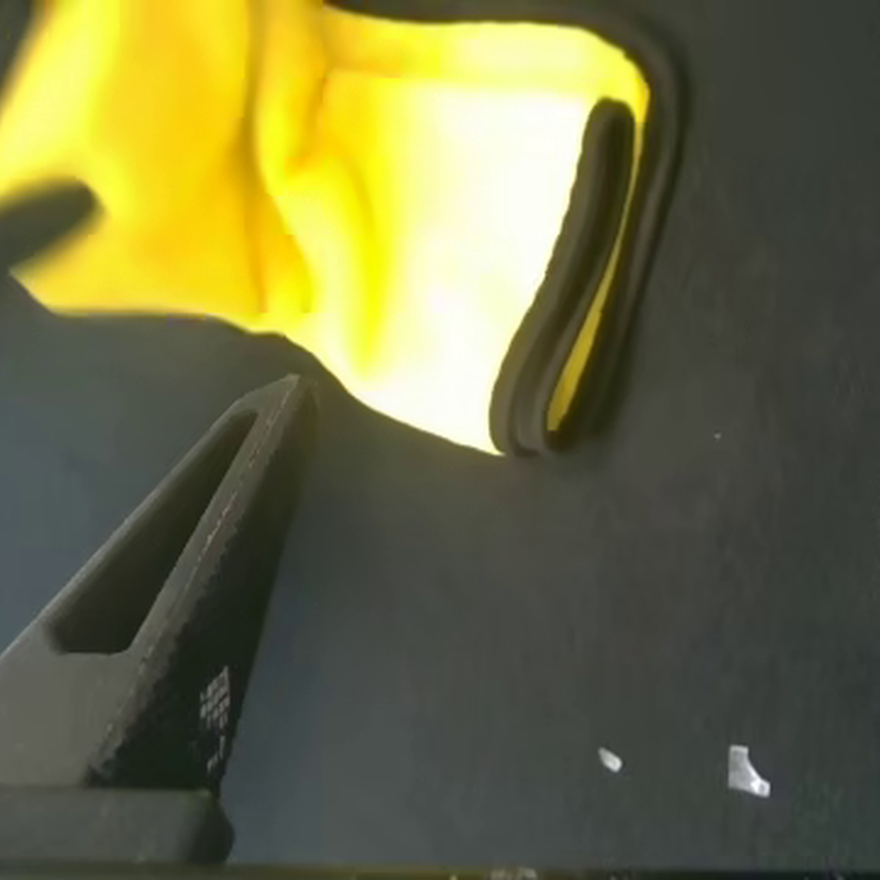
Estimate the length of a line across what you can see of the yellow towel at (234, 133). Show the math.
Physical size ~ 19.1 cm
Endpoints: (14, 61), (641, 268)
Apparent size = sqrt((641 - 14)**2 + (268 - 61)**2) = 660 px
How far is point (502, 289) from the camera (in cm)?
28.1
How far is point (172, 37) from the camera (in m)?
0.24
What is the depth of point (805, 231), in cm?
23.1
